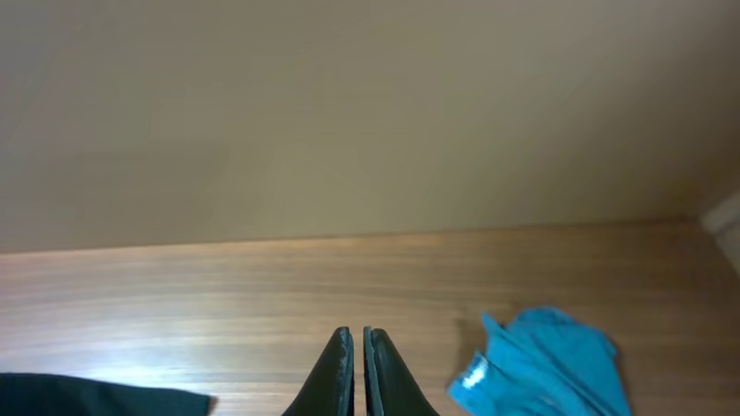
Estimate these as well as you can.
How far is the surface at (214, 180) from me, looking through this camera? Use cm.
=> 52.3 cm
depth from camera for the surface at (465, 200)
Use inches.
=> 22.2 in
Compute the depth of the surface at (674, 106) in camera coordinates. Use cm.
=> 42.4 cm
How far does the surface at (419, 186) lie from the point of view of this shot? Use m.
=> 0.535 m
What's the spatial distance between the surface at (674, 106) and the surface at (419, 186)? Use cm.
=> 31.1 cm
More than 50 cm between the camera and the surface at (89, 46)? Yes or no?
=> no
